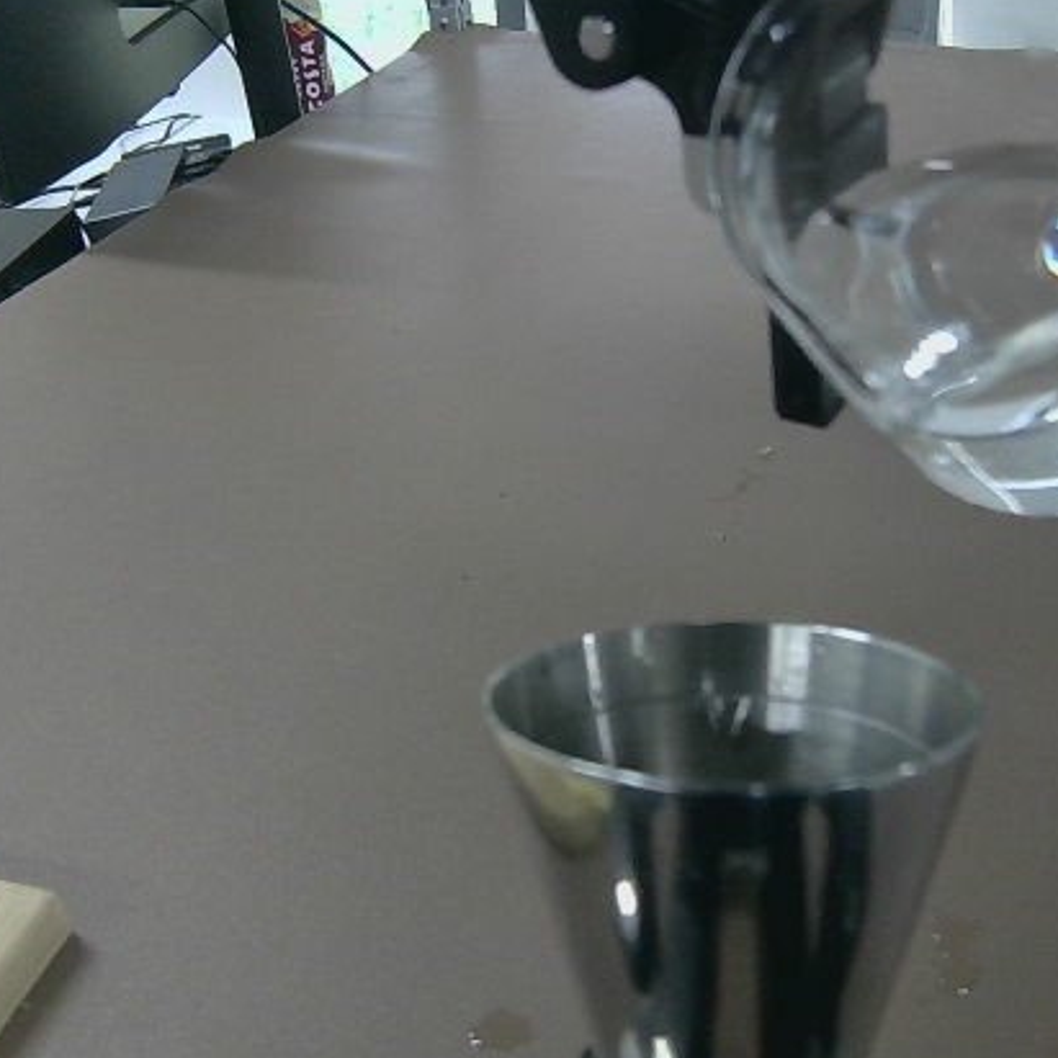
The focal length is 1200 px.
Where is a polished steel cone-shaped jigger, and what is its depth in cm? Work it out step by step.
Position in the image: (781, 925)
Opposite edges: (541, 852), (938, 852)
Size in pixels = 938 - 541 = 397 px
True size ≈ 3.5 cm
Depth = focal length × true size / size in pixels = 1200 × 3.5 / 397 = 10.6 cm
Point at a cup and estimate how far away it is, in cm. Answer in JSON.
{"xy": [997, 129], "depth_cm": 10.8}
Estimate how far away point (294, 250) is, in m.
0.732
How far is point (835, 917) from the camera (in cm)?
10.1
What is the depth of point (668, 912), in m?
0.101
